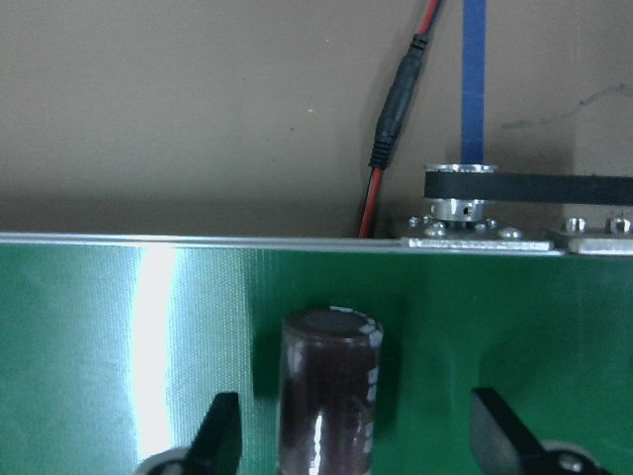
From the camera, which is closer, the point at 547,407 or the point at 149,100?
the point at 547,407

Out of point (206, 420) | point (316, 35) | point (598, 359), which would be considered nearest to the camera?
point (206, 420)

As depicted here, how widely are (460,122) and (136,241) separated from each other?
147 mm

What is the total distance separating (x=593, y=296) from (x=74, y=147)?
228 millimetres

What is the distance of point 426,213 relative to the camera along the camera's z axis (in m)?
0.214

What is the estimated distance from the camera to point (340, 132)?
211 mm

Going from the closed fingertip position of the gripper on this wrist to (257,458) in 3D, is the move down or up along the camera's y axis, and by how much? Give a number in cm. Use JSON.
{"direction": "down", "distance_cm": 2.1}

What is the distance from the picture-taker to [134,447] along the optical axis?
0.555ft

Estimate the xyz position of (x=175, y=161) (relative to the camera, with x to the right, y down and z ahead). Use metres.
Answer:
(-0.070, -0.035, 0.217)

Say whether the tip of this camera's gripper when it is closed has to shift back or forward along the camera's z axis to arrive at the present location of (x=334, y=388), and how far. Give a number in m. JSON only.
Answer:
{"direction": "back", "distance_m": 0.028}

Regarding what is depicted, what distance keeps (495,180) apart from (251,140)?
111mm

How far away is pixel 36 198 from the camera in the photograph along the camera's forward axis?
0.223 metres

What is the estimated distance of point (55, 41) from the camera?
21.3 centimetres

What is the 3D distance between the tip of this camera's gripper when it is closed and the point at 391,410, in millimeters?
14

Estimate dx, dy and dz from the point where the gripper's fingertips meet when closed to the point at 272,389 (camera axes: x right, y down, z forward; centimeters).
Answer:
(-2.8, -0.5, 0.1)

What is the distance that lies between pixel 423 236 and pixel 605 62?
130 mm

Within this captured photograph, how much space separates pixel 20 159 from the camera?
0.221 metres

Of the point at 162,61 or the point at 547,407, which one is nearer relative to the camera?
the point at 547,407

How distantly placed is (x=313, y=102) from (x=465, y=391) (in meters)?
0.137

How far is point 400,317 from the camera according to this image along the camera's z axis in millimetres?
155

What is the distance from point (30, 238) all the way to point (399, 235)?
129 mm

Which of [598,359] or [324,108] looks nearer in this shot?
[598,359]

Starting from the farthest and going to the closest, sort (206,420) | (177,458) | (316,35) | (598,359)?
1. (316,35)
2. (598,359)
3. (206,420)
4. (177,458)

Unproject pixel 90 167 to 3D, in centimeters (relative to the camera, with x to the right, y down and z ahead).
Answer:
(-11.2, -3.2, 22.0)

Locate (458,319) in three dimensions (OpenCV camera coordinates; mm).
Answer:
(46, 29, 155)

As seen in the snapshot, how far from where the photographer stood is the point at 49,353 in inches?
6.53

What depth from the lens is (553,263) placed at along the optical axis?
14.8 centimetres
